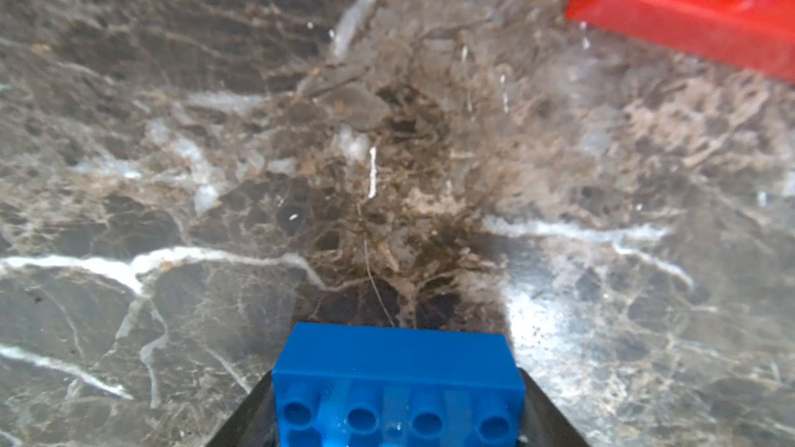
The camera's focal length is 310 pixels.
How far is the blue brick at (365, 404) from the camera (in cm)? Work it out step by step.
True span ≈ 6.2 cm
Edges: (275, 399), (520, 414)
Span in the image = √((520 - 275)² + (414 - 399)²) = 245 px
Depth = focal length × true span / span in the image = 310 × 6.2 / 245 = 7.8 cm
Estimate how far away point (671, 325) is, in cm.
9.0
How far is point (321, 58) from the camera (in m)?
0.075
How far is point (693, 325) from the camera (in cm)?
9.0
